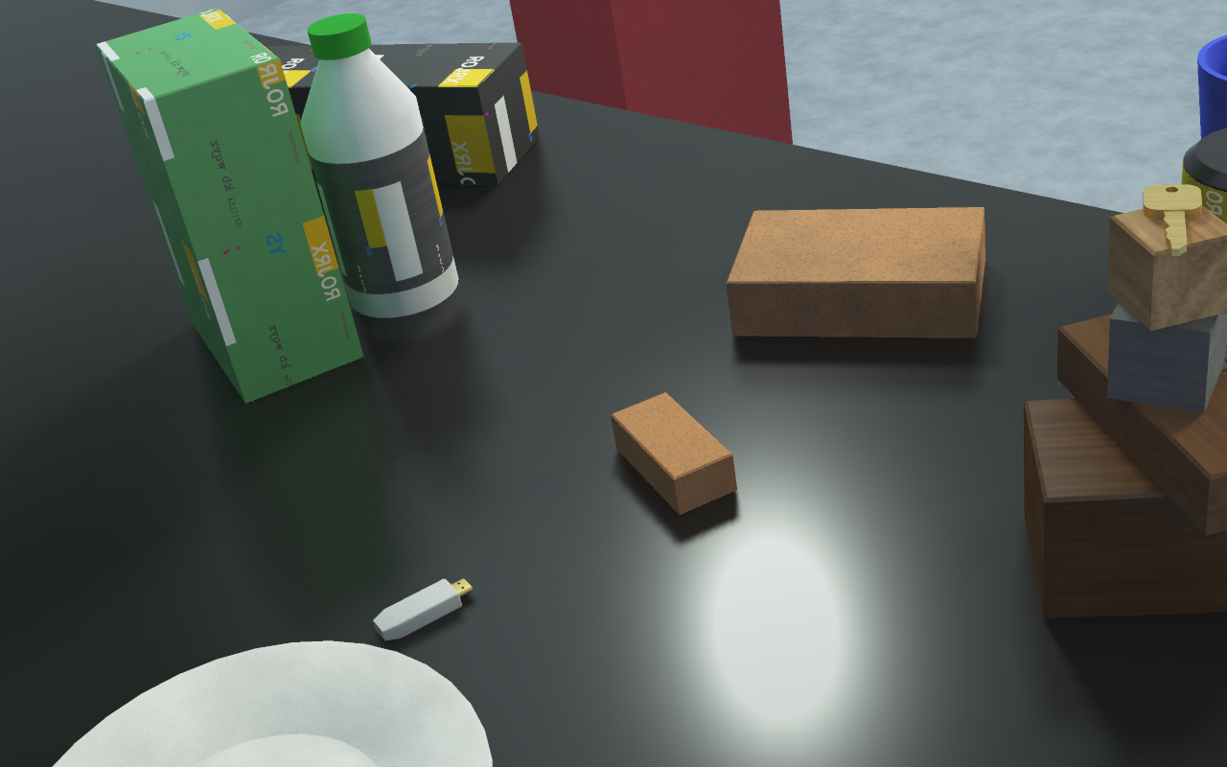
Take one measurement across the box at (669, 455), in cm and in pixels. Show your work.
Physical size ≈ 3.3 cm
Endpoints: (646, 478), (701, 426)
Apparent size = √((701 - 646)² + (478 - 426)²) = 76 px
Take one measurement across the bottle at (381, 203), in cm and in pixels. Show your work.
Physical size ≈ 16.1 cm
Endpoints: (334, 15), (409, 314)
Apparent size = √((409 - 334)² + (314 - 15)²) = 308 px
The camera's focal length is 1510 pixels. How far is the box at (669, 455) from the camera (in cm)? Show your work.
Depth = focal length · physical size / apparent size = 1510 · 3.3 / 76 = 65.6 cm
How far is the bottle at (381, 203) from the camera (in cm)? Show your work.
Depth = focal length · physical size / apparent size = 1510 · 16.1 / 308 = 78.9 cm
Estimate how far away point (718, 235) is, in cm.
84.4
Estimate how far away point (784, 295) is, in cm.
73.0
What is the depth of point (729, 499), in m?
0.642
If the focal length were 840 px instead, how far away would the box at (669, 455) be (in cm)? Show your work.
Depth = focal length · physical size / apparent size = 840 · 3.3 / 76 = 36.5 cm
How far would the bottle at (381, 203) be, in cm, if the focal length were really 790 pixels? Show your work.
Depth = focal length · physical size / apparent size = 790 · 16.1 / 308 = 41.3 cm
